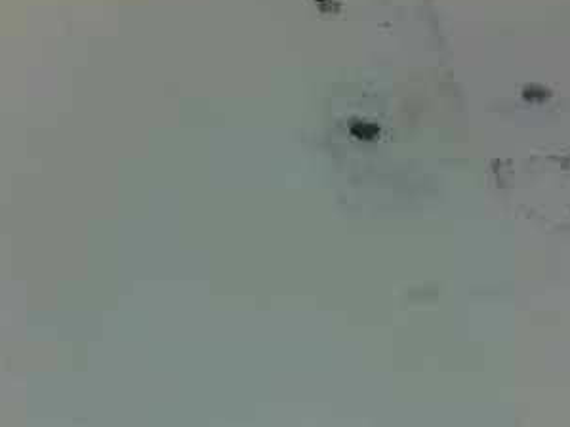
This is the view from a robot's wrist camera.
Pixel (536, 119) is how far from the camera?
~0.445 metres
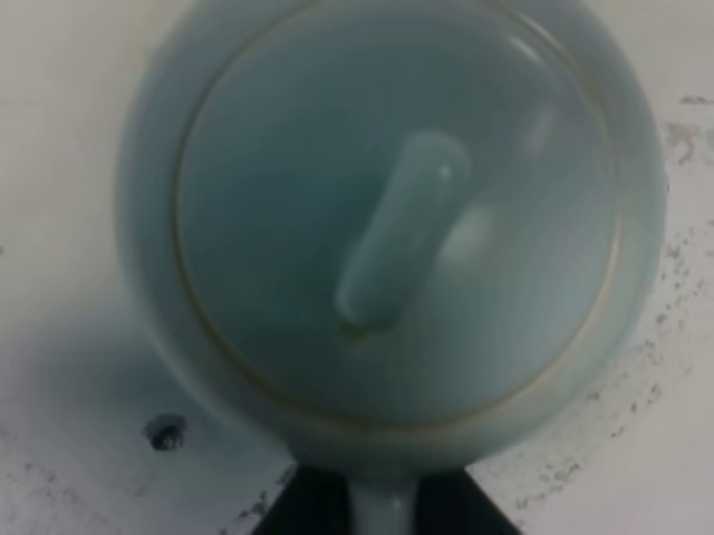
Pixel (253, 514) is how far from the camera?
~0.190 metres
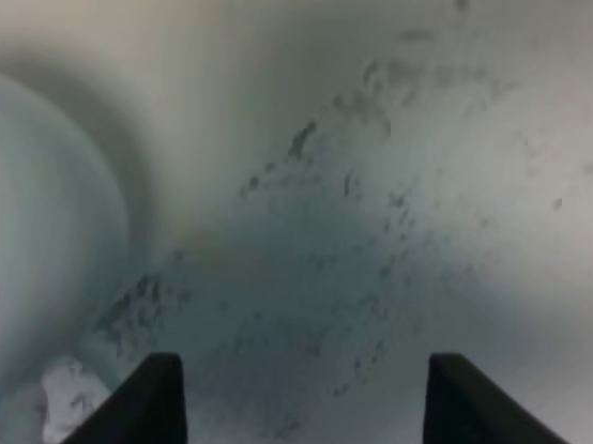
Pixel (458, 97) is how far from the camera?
~0.162 metres
